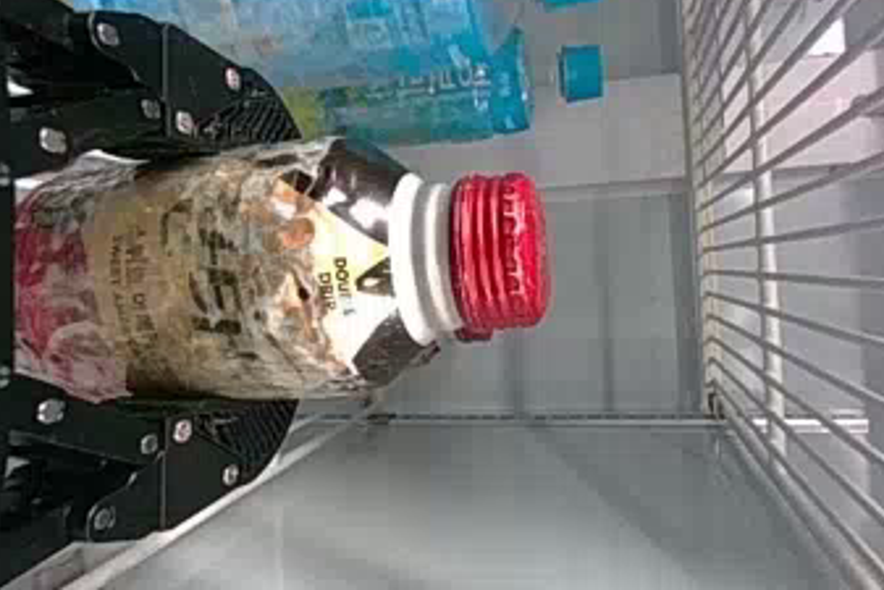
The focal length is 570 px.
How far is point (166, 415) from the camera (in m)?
0.112
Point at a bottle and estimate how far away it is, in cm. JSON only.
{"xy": [261, 271], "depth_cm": 11.5}
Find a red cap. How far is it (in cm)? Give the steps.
Location: (499, 242)
Edge pixels: (494, 180), (504, 329)
Apparent size = √((504 − 494)² + (329 − 180)²) = 149 px
Actual size ≈ 3.2 cm
Depth = focal length × actual size ÷ apparent size = 570 × 3.2 ÷ 149 = 12.2 cm
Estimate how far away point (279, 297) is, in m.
0.115
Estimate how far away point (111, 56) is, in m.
0.105
